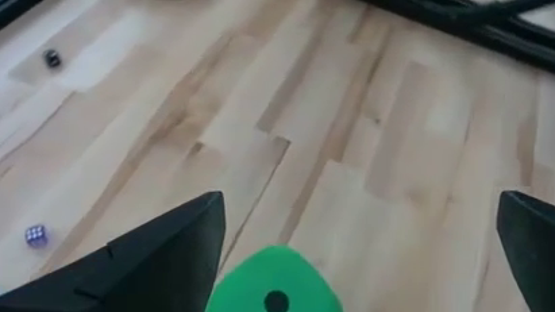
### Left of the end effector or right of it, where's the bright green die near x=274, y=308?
left

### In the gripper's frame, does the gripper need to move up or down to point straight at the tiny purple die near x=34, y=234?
down

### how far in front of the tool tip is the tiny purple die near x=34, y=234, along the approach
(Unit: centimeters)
21 cm

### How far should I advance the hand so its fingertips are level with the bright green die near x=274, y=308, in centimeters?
14 cm

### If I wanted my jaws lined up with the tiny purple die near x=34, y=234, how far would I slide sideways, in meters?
0.25 m left

